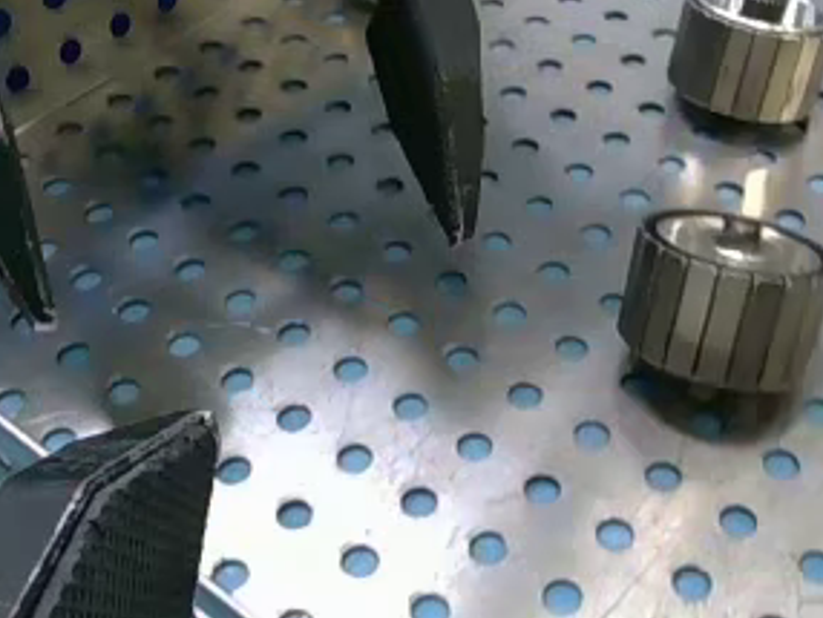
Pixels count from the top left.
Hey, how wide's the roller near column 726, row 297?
To fit around the roller near column 726, row 297, the fingers should spread 3.5 cm.
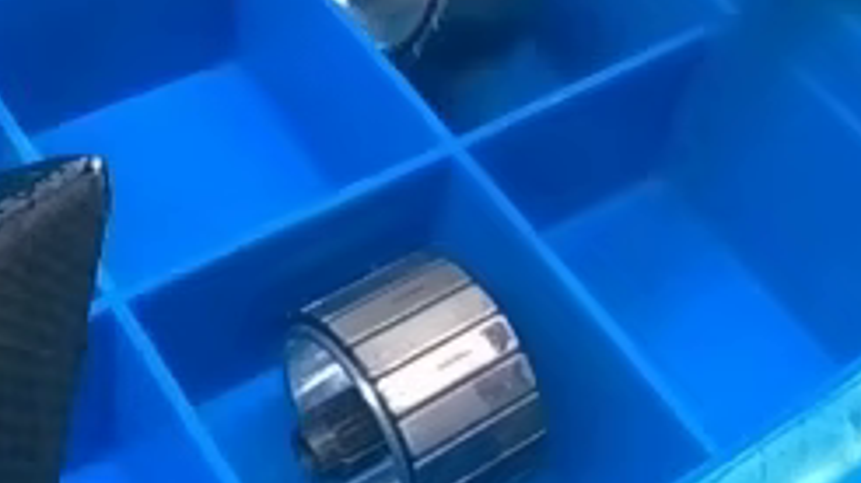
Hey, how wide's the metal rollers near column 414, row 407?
To fit around the metal rollers near column 414, row 407, the fingers should spread 3.4 cm.
